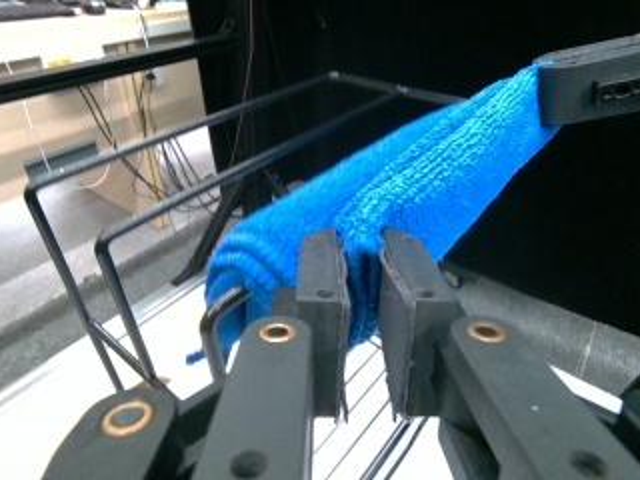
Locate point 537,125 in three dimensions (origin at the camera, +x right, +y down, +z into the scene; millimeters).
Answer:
(90, -48, 180)

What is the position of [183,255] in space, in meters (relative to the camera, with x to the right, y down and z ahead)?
(-0.496, 0.054, 1.562)

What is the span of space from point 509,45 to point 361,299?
3.636ft

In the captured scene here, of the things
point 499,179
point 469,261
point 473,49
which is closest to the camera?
point 499,179

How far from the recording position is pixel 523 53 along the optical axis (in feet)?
3.275

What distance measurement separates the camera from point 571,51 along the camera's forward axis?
0.609 feet

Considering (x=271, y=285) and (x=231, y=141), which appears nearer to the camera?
(x=271, y=285)

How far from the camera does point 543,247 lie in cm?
118.8

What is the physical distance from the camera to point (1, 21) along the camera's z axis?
1.118 meters

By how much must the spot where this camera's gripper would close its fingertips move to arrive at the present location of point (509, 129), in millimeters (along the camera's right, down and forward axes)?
(64, -50, 51)

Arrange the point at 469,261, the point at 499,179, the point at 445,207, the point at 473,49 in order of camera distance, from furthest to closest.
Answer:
the point at 469,261 → the point at 473,49 → the point at 499,179 → the point at 445,207

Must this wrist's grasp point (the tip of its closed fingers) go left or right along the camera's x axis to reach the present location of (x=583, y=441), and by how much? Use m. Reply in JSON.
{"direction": "right", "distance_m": 0.020}

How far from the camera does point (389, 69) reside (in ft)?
3.969

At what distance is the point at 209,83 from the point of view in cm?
128.1

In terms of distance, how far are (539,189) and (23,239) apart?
1745 mm

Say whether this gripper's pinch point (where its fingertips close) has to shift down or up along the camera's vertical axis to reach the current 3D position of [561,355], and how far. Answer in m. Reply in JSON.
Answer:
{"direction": "down", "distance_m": 0.302}

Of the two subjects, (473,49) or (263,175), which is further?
(263,175)

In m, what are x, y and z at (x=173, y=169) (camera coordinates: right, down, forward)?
(-0.580, -0.280, 1.701)

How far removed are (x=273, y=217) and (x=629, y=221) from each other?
3.868 ft

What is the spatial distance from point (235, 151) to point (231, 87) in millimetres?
201

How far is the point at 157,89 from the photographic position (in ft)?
4.657

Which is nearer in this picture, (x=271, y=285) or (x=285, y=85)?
(x=271, y=285)

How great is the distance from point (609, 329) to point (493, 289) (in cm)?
32.4

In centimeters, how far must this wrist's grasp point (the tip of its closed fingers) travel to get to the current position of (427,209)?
3.1

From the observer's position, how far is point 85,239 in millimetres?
1611

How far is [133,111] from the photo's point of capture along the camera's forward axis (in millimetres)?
1382

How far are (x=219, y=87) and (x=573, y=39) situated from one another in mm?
915
